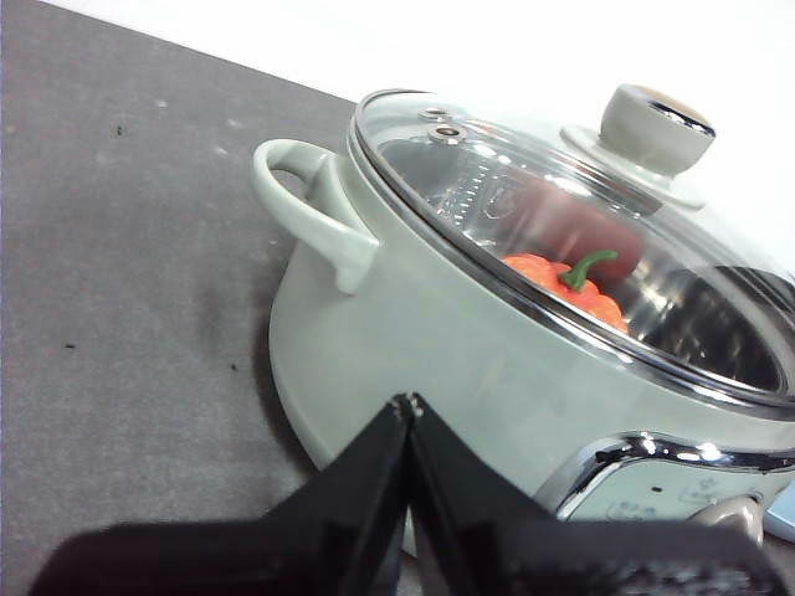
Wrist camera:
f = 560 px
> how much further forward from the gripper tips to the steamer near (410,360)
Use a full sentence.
The remaining forward travel before the fingers are even with the steamer near (410,360) is 6.0cm.
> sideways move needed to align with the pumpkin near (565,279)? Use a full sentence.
In the left-right direction, the pumpkin near (565,279) is displaced from the claw by 8.0cm right.
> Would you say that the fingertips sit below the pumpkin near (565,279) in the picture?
Yes.
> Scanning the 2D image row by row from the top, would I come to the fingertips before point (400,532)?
Yes.
